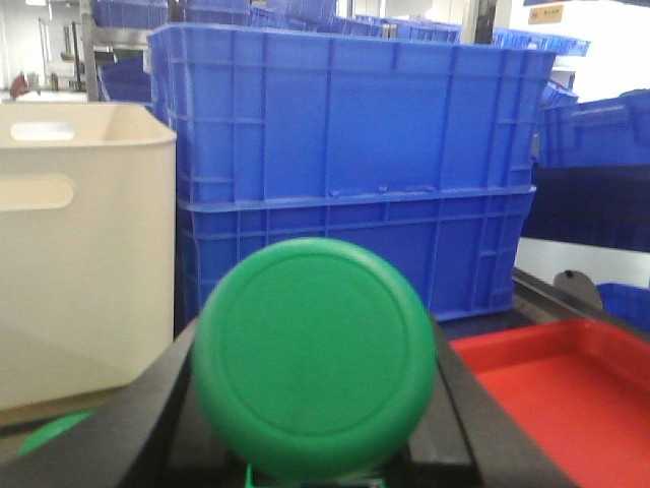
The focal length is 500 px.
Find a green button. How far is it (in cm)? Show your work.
Pixel: (314, 356)
Opposite edges: (194, 373), (434, 346)
Size in pixels = √((434 − 194)² + (373 − 346)²) = 242 px
Real size ≈ 3.6 cm
Distance = focal length × real size / size in pixels = 500 × 3.6 / 242 = 7.4 cm
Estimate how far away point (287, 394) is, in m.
0.071
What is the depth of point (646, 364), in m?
0.503
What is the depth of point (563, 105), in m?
0.908
